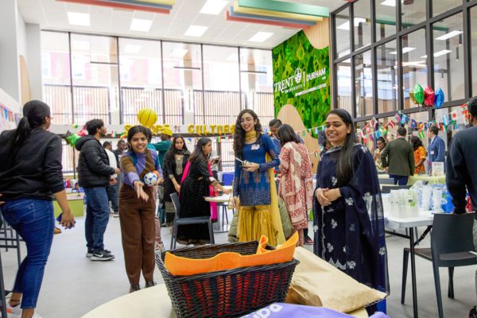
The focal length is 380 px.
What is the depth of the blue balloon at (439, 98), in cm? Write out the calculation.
Edge pixels: (439, 88), (438, 108)
Real span ≈ 34.9 cm
Span in pixels = sqrt((439 - 438)^2 + (108 - 88)^2) = 20 px
Depth = focal length * real span / span in pixels = 380 * 34.9 / 20 = 663.1 cm
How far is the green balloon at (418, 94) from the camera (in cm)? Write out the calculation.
Edge pixels: (418, 83), (419, 104)
Real span ≈ 36.7 cm
Span in pixels = sqrt((419 - 418)^2 + (104 - 83)^2) = 21 px
Depth = focal length * real span / span in pixels = 380 * 36.7 / 21 = 664.1 cm
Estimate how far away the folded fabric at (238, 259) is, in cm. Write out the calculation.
Edge pixels: (164, 264), (297, 245)
Real span ≈ 28.3 cm
Span in pixels = sqrt((297 - 164)^2 + (264 - 245)^2) = 134 px
Depth = focal length * real span / span in pixels = 380 * 28.3 / 134 = 80.3 cm
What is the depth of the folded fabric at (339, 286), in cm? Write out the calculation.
Edge pixels: (292, 276), (386, 294)
Real span ≈ 22.5 cm
Span in pixels = sqrt((386 - 292)^2 + (294 - 276)^2) = 96 px
Depth = focal length * real span / span in pixels = 380 * 22.5 / 96 = 89.1 cm
